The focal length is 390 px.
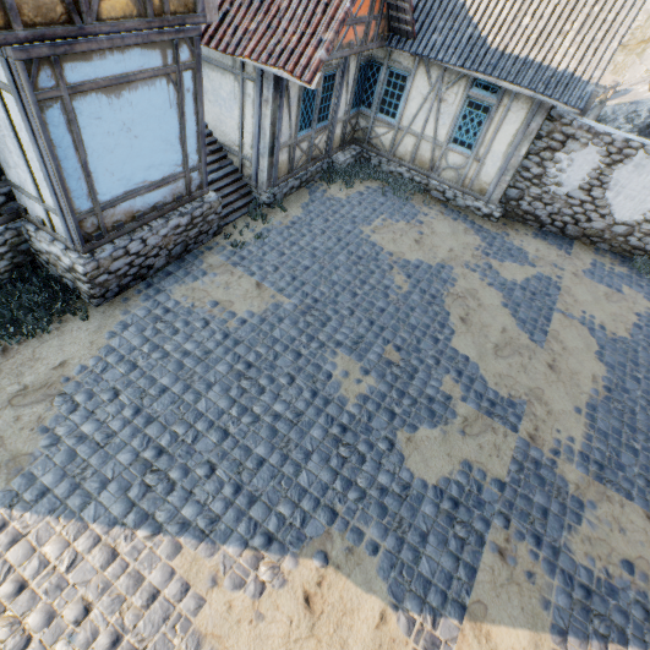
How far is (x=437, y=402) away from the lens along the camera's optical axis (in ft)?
23.5

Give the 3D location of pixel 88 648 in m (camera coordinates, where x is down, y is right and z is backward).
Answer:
(3.48, -2.55, -4.19)

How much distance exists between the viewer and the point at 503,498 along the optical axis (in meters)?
6.14

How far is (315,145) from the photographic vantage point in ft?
36.4

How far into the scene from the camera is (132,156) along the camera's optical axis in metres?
6.57

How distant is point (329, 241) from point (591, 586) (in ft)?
26.5

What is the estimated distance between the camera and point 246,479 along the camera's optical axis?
5652 mm

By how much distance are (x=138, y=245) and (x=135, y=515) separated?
4667mm

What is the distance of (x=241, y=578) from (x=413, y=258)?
25.5ft

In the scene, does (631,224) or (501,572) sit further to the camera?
(631,224)

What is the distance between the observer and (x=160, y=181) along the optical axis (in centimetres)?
730

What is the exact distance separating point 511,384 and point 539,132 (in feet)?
23.6

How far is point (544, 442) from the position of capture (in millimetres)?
6973

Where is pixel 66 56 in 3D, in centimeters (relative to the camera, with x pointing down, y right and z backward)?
(-346, -333, -503)

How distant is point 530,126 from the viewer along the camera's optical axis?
1028 centimetres

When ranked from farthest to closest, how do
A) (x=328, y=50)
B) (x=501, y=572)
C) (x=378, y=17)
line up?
(x=378, y=17) → (x=328, y=50) → (x=501, y=572)

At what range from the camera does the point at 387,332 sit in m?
8.10

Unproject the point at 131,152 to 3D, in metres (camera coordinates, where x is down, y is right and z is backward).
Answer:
(-2.88, -3.23, -6.51)

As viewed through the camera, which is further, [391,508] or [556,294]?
[556,294]

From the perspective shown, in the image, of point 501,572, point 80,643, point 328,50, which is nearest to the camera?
point 80,643

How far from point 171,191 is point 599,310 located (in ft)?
34.1

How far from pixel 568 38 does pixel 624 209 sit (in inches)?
190

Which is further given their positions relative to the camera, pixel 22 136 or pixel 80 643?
pixel 22 136
